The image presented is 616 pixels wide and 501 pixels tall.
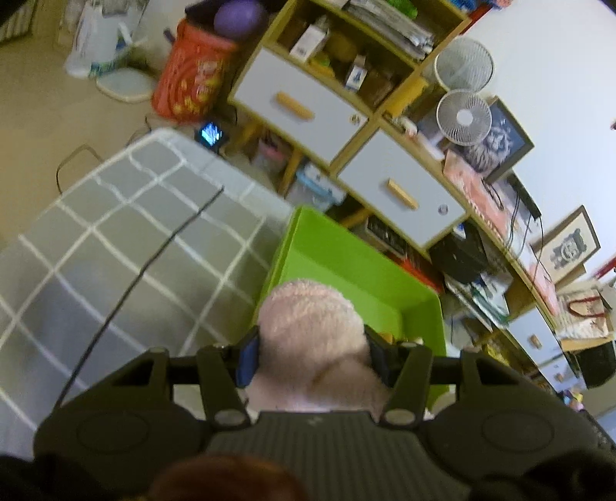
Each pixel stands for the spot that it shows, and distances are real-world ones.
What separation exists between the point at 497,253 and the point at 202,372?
108.6 centimetres

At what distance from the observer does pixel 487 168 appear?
2.964 feet

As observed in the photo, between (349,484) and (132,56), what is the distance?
152.3 centimetres

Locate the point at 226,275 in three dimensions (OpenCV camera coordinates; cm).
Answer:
(-9.1, 1.1, 28.6)

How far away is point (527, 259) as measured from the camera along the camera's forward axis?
2.783 ft

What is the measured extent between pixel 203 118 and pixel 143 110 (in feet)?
0.781

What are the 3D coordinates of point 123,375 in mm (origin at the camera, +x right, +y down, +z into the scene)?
(-58, 34, 69)

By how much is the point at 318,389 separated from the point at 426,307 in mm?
336

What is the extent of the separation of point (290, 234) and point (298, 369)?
189 mm

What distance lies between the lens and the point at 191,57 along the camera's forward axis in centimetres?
66.7

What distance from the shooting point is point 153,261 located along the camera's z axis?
0.240 metres

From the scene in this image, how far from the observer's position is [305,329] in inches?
4.70

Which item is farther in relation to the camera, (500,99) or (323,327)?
(500,99)

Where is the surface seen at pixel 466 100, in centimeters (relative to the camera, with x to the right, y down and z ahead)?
(47.0, -50.7, 68.9)

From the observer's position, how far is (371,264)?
1.240 feet

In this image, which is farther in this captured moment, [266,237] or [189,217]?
[266,237]

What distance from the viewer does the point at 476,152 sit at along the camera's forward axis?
88.1 centimetres

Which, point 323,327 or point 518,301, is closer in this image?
point 323,327

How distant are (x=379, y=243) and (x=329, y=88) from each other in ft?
1.769

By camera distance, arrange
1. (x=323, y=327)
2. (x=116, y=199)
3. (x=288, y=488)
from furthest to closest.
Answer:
(x=116, y=199)
(x=323, y=327)
(x=288, y=488)

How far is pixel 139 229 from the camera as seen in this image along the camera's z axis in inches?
9.67

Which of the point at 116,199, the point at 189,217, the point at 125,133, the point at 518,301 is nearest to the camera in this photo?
the point at 116,199

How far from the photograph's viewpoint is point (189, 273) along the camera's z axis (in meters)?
0.259
